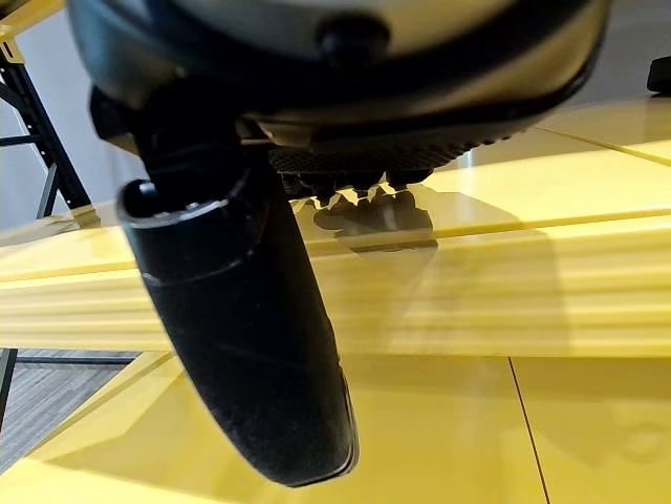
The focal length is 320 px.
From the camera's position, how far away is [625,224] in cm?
9.3

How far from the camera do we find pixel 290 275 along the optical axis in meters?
0.060

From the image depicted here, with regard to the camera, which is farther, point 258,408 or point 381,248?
point 381,248

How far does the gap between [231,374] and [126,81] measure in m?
0.052

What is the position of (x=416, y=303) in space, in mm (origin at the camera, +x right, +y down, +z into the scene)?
(30, 15, 116)

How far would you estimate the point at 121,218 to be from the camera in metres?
0.053

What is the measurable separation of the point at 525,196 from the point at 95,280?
0.641ft

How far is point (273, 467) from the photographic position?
7.4cm

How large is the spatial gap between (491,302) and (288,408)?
0.081 metres

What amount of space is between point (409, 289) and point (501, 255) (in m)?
0.031

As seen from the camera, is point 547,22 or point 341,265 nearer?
point 547,22

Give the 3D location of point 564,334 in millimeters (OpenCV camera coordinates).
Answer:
(80, 25, 109)

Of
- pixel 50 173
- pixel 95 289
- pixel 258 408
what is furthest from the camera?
pixel 50 173

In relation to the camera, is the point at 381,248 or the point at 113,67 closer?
the point at 113,67

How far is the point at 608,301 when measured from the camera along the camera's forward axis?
0.337 feet

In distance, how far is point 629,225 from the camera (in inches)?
3.65

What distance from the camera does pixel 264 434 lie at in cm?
6.9

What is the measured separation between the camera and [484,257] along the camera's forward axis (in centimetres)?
10.1

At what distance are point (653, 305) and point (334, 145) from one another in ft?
0.373

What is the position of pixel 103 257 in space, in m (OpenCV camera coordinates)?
(-0.119, -0.003, 0.165)

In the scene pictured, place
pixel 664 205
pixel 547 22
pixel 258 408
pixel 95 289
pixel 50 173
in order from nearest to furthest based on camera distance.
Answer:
1. pixel 547 22
2. pixel 258 408
3. pixel 664 205
4. pixel 95 289
5. pixel 50 173

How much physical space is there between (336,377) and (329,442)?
15 millimetres

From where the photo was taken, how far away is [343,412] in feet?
0.249
